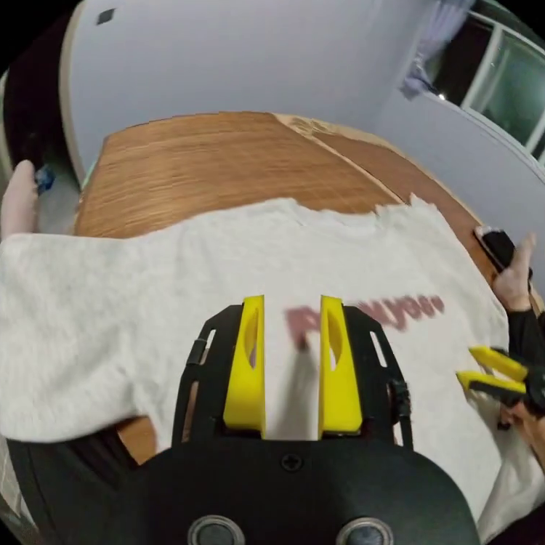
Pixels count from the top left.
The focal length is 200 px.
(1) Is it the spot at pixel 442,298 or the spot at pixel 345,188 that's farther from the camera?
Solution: The spot at pixel 345,188
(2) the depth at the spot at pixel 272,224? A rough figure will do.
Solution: 38 cm
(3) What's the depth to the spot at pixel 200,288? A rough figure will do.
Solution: 27 cm
